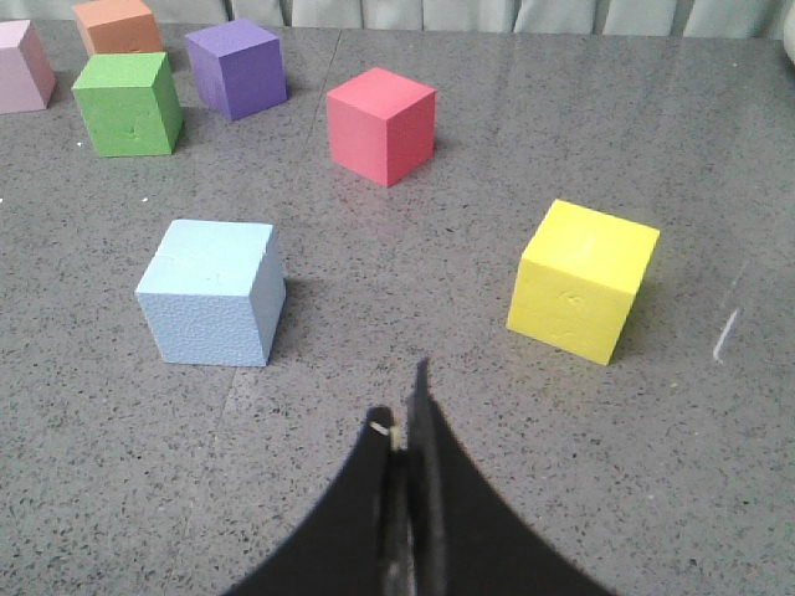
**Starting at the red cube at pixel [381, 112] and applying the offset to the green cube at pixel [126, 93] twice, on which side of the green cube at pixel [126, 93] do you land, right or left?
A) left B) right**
A

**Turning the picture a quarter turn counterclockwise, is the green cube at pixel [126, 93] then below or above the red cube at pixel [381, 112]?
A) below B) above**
A

